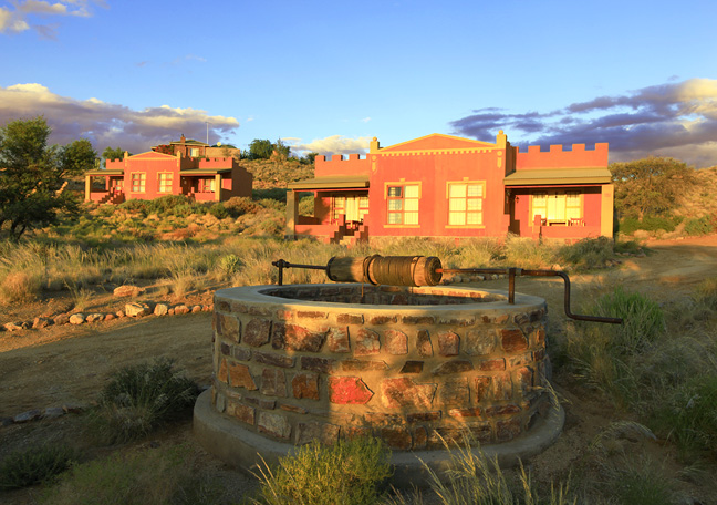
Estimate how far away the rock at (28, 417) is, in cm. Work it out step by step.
Endpoints: (12, 420), (41, 413)
Real size: about 30.0 cm
Size in the image = sqrt((41 - 12)^2 + (420 - 413)^2) = 30 px
Focal length: about 470 px
Distance = focal length * real size / size in the image = 470 * 30.0 / 30 = 470.0 cm
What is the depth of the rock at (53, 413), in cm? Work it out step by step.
Endpoints: (42, 413), (65, 411)
Real size: about 23.1 cm
Size in the image = sqrt((65 - 42)^2 + (413 - 411)^2) = 23 px
Distance = focal length * real size / size in the image = 470 * 23.1 / 23 = 472.0 cm
